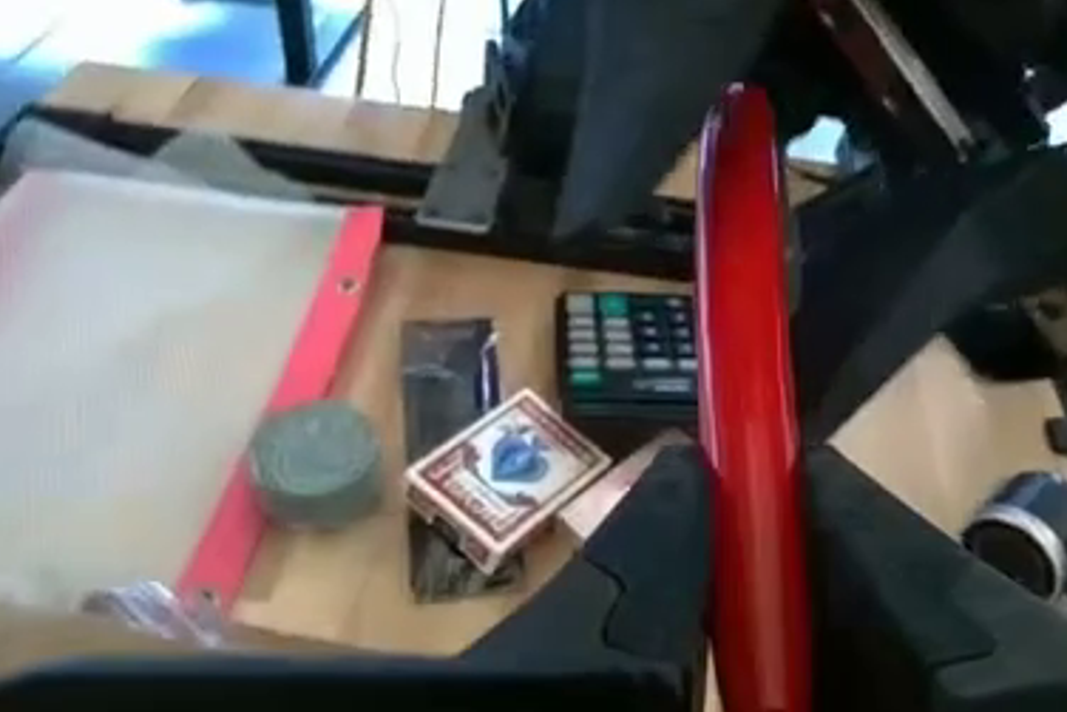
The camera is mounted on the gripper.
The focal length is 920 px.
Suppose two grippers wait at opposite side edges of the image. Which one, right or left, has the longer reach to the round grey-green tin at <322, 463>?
Right.
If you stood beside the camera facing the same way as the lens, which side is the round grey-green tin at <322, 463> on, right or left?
Left.
